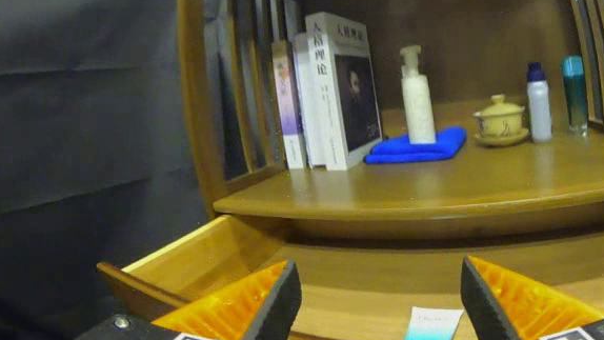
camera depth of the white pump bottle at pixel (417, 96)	0.526 metres
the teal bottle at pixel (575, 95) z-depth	0.411 metres
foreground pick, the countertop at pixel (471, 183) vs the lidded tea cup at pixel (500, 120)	the countertop
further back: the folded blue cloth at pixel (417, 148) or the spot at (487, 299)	the folded blue cloth at pixel (417, 148)
